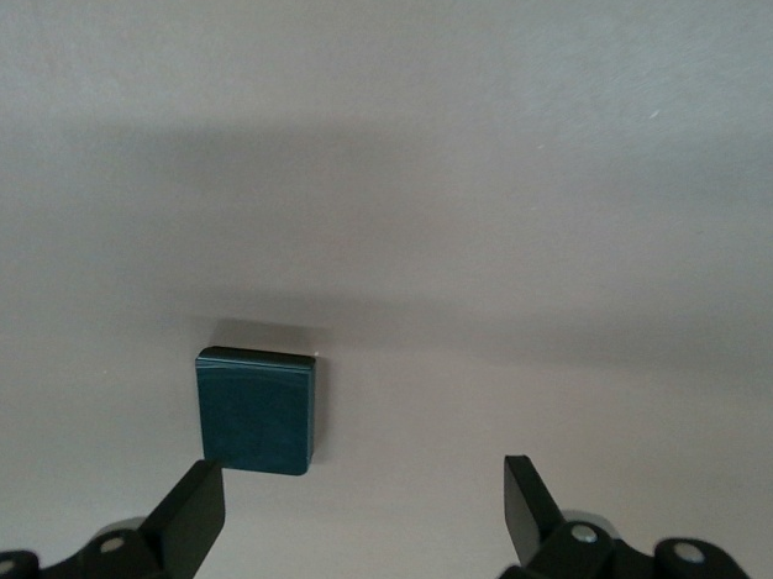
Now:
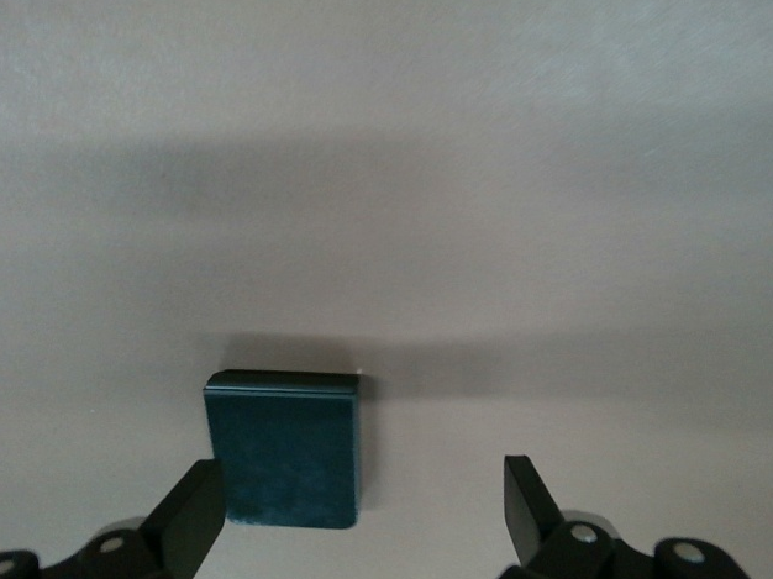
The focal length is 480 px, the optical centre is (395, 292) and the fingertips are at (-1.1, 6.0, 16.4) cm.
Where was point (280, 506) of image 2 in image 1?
[249, 454]
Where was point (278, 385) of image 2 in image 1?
[254, 360]
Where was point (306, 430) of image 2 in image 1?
[273, 395]
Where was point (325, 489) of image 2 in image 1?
[284, 443]
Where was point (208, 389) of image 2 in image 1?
[199, 359]
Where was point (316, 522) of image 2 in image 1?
[275, 468]
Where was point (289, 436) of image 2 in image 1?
[259, 400]
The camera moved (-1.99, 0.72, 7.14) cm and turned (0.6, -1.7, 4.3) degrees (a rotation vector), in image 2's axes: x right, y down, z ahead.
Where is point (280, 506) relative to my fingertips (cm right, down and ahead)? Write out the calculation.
In image 1: (249, 454)
Lens distortion: small
Without the rotation = (249, 454) rotated by (-0.6, 1.7, -4.3) degrees = (277, 468)
Parallax in y = 468 − 506 = -38 px
Pixels from centre = 468 − 292 = 176 px
Depth = (focal length × move down − pixels from centre × move ahead) ÷ parallax = (480 × 0.72 − 176 × 7.14) ÷ (-38) = (345.6 − 1256.64) ÷ (-38) = -911.04 ÷ (-38) = 24.0 cm
Right of the camera ≈ -5.8 cm
Down from the camera ≈ 10.9 cm
From the fingertips = (right, down, depth) − fingertips = (-5.8, 10.9, 24.0) − (-1.1, 6.0, 16.4) = (-4.7, 4.9, 7.6) cm
If I closed now, would that point be between the fingertips? no
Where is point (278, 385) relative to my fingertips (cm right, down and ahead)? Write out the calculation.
In image 1: (254, 360)
Lens distortion: small
Without the rotation = (254, 360) rotated by (-0.6, 1.7, -4.3) degrees = (275, 374)
Parallax in y = 374 − 385 = -11 px
Pixels from centre = 374 − 292 = 82 px
Depth = (focal length × move down − pixels from centre × move ahead) ÷ parallax = (480 × 0.72 − 82 × 7.14) ÷ (-11) = (345.6 − 585.48) ÷ (-11) = -239.88 ÷ (-11) = 21.8 cm
Right of the camera = (x − centre x) × depth ÷ focal length = (278 − 395) × 21.8 ÷ 480 = -5.3 cm
Down from the camera = (y − centre y) × depth ÷ focal length = (385 − 292) × 21.8 ÷ 480 = 4.2 cm
From the fingertips = (right, down, depth) − fingertips = (-5.3, 4.2, 21.8) − (-1.1, 6.0, 16.4) = (-4.2, -1.8, 5.4) cm
If I closed now, would that point be between the fingertips? no
